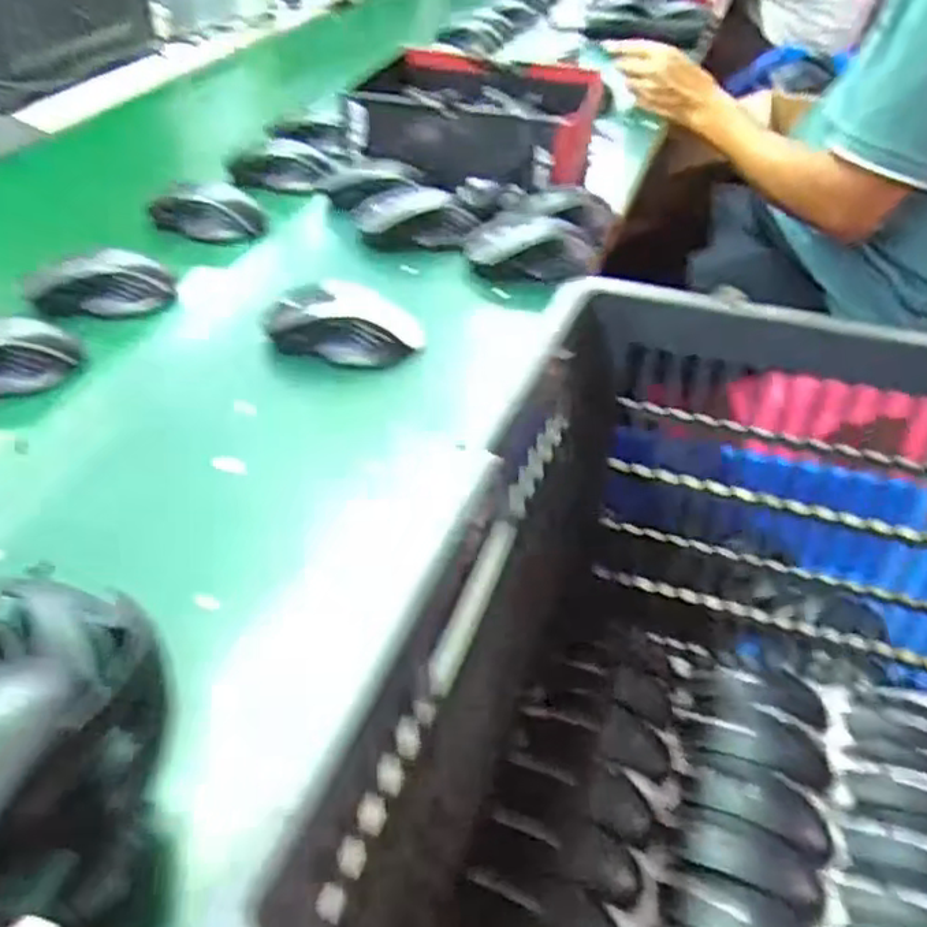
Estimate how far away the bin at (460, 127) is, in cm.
89.9
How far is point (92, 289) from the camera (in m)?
0.67
